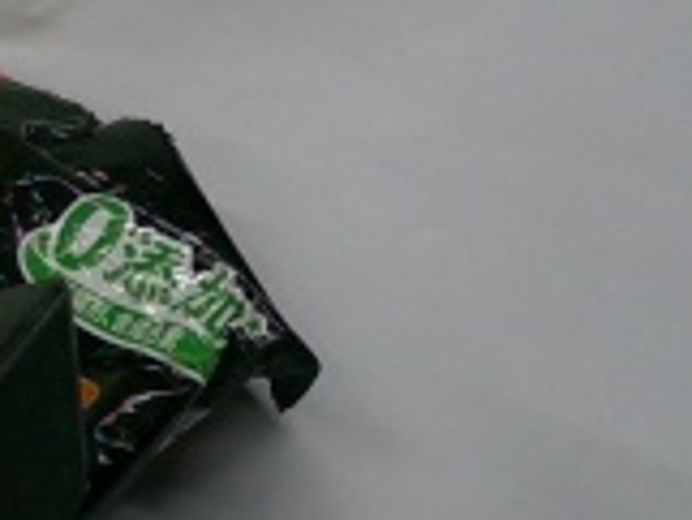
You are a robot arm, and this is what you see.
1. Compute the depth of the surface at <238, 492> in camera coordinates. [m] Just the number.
0.154
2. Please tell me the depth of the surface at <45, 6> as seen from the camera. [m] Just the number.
0.245
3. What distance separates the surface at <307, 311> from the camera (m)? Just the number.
0.184
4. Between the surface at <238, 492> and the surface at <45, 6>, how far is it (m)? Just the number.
0.151
